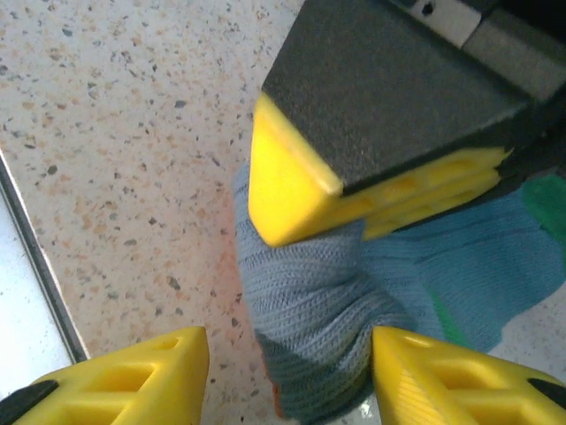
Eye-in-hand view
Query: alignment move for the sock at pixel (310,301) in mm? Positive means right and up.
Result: 6, 12
